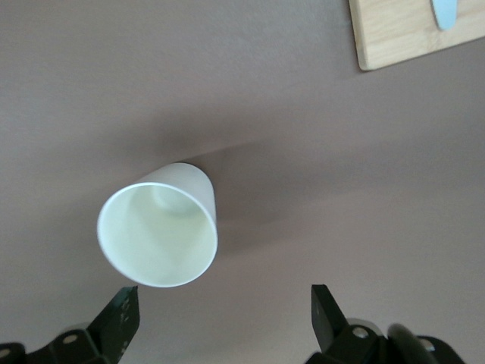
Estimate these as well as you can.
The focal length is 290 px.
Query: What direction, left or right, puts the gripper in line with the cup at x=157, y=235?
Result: The answer is left.
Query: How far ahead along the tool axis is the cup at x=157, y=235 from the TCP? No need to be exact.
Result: The cup at x=157, y=235 is 8 centimeters ahead.
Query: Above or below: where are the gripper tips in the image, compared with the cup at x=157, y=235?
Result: In the image, the gripper tips are below the cup at x=157, y=235.
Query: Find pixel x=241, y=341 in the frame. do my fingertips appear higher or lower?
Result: In the frame, the fingertips appear higher than pixel x=241, y=341.
